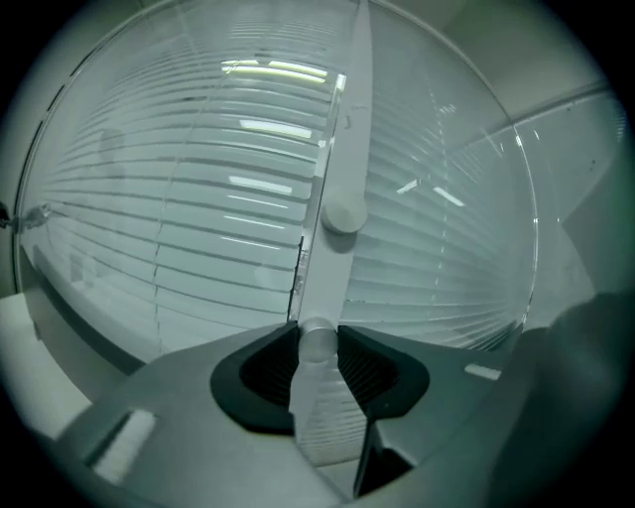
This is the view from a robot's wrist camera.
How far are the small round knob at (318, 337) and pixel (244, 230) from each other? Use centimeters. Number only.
10.1
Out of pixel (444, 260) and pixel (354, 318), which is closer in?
pixel (354, 318)
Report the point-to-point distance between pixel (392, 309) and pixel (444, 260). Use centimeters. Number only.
10.6
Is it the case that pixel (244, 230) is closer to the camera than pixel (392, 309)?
yes
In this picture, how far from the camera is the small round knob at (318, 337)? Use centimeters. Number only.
9.7
